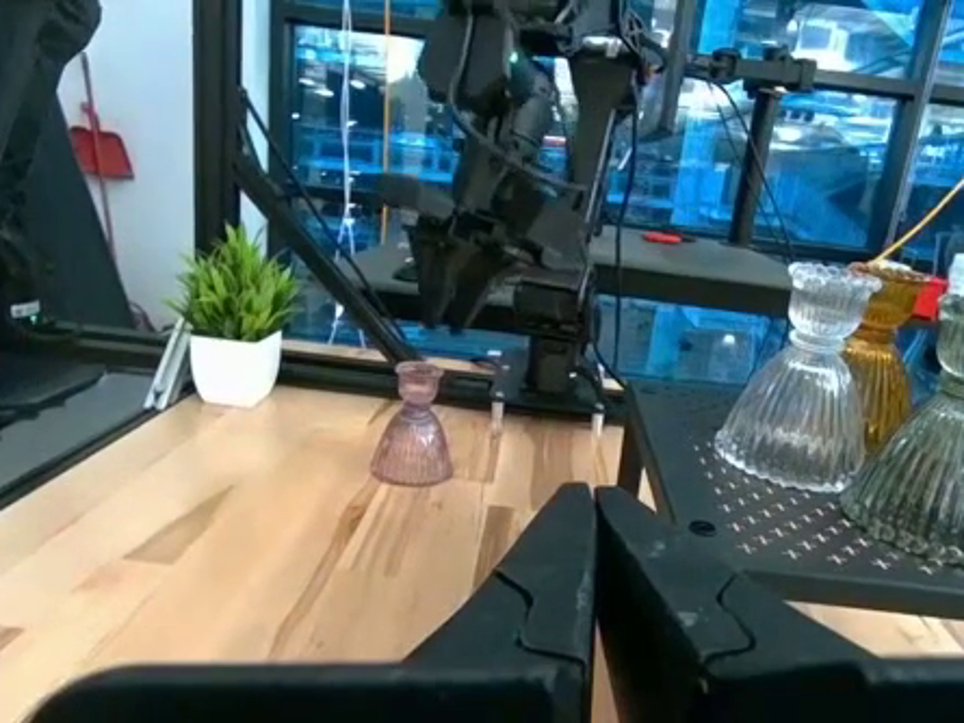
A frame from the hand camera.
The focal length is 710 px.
Query: Destination is the small plant at (235,282). Moving the black tray at (774,529) there: closer to the camera or farther from the camera?
Result: farther
Query: From the camera's view, compared with the black tray at (774,529), is the small plant at (235,282) right or left?
Result: left
Query: if the fingers only open to 4 cm, is the small plant at (235,282) narrow enough for them?
Result: no
Query: In this photo, which way must the small plant at (235,282) travel vertically to reach the black tray at (774,529): up or down?
Result: down
